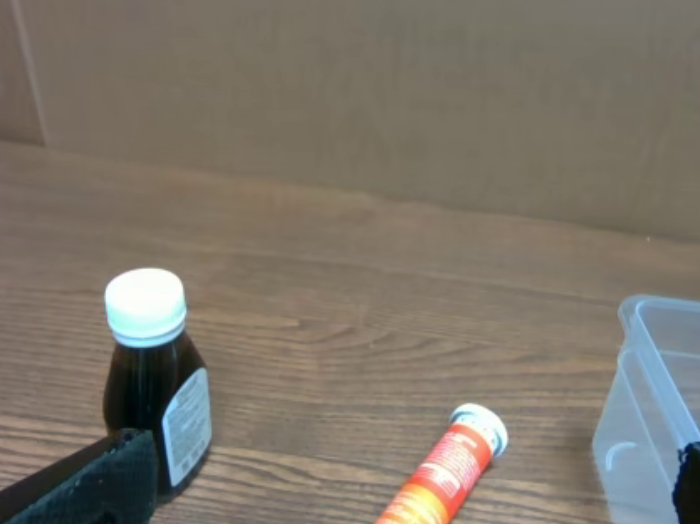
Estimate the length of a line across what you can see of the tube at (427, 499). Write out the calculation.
Real size ≈ 2.8 cm
Opposite edges: (404, 482), (453, 518)
Size in the image = √((453 - 404)² + (518 - 482)²) = 61 px
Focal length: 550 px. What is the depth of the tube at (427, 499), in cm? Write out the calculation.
Distance = focal length × real size / size in the image = 550 × 2.8 / 61 = 25.2 cm
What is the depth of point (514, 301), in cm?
46.1
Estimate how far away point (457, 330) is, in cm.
41.4
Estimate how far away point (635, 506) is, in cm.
26.5
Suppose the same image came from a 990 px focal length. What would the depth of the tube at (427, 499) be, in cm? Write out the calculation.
Distance = focal length × real size / size in the image = 990 × 2.8 / 61 = 45.4 cm
